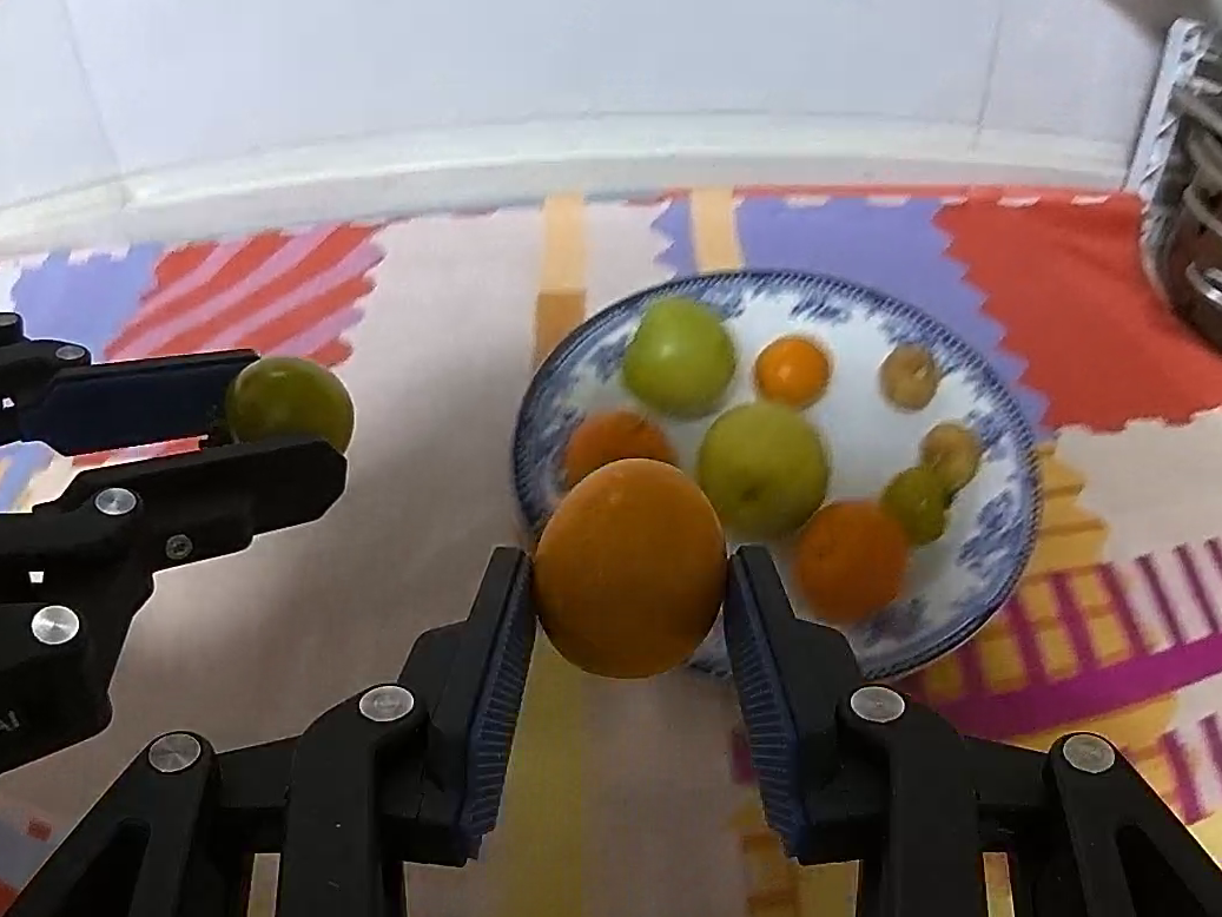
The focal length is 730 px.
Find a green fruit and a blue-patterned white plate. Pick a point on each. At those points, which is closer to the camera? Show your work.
Green fruit: pixel (680, 356), depth ≈ 29.0 cm
Blue-patterned white plate: pixel (969, 574), depth ≈ 24.0 cm
Depths: 24.0 < 29.0
Closer: blue-patterned white plate
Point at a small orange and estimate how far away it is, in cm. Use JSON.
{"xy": [851, 553], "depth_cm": 22.4}
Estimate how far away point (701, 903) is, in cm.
17.1
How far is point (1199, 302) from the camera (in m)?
0.33
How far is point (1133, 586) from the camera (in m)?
0.24
